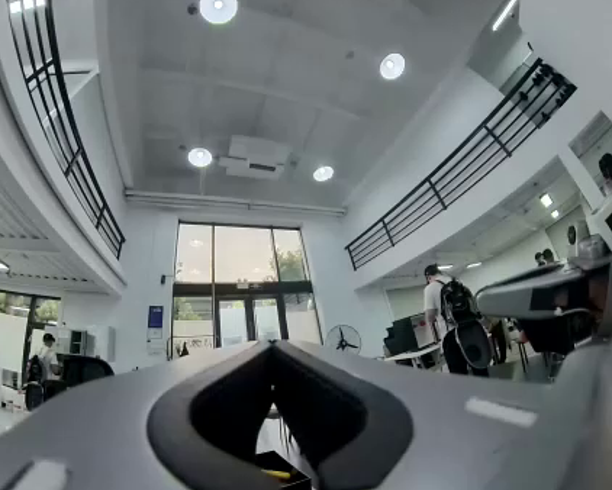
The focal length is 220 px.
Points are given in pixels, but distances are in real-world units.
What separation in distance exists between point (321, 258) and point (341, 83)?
451.9 centimetres

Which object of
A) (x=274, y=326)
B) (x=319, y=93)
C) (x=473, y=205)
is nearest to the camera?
(x=473, y=205)

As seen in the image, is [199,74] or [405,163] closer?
[199,74]

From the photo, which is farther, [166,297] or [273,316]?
[273,316]

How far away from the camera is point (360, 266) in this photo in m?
6.243

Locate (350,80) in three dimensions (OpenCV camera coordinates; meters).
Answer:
(1.090, -3.651, 4.190)

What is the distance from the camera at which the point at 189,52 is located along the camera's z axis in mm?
2928

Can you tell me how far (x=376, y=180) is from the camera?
20.004ft

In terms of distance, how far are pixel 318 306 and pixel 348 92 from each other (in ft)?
17.480

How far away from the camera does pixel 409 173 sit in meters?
5.063

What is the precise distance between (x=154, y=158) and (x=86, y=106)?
2.718 metres

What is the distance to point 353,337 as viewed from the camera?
4.814 meters

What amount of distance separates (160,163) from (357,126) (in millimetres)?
5271

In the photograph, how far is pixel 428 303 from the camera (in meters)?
2.240

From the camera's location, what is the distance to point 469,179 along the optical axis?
3881 millimetres

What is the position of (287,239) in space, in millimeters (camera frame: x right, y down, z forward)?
(-536, -151, 6494)

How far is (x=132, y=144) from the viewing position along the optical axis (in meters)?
3.706

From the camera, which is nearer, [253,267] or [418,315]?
[418,315]

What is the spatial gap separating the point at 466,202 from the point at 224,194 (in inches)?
235.90

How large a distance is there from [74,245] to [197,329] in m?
3.064

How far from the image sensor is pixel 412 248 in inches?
188.95

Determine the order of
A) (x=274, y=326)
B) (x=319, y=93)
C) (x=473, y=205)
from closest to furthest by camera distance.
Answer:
(x=473, y=205)
(x=319, y=93)
(x=274, y=326)

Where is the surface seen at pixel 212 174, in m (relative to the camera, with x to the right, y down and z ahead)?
(-2.516, -1.927, 5.412)
